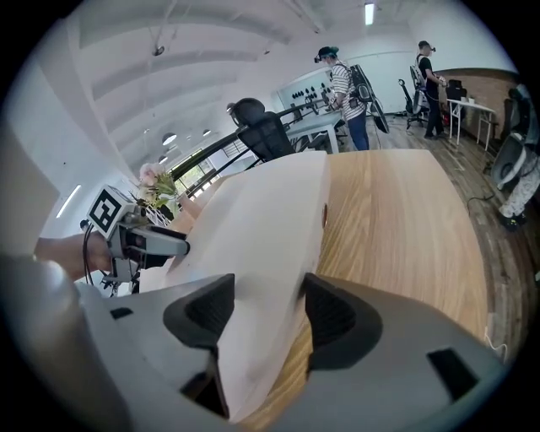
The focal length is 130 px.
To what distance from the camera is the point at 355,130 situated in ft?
3.996

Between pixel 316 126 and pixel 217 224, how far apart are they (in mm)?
1298

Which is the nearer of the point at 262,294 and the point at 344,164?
the point at 262,294

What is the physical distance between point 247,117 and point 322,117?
3.411 feet

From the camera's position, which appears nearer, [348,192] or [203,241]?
[203,241]

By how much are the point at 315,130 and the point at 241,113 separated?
0.705 metres

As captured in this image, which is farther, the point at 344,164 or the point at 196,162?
the point at 196,162

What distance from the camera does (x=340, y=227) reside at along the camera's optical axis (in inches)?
7.75

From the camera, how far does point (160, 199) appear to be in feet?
1.223

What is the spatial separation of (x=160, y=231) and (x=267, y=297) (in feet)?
0.852

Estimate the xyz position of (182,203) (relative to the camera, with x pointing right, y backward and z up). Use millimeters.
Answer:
(-307, -396, 33)

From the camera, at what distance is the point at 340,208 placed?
0.224 meters

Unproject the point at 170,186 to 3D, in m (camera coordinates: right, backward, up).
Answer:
(-0.356, -0.384, 0.097)

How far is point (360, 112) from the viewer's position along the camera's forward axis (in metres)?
1.048

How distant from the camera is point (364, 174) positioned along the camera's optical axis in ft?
0.852

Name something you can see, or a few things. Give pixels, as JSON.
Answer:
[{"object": "board", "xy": [254, 228]}]

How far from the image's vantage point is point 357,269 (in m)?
0.138

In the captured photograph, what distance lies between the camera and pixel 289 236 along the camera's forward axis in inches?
4.07
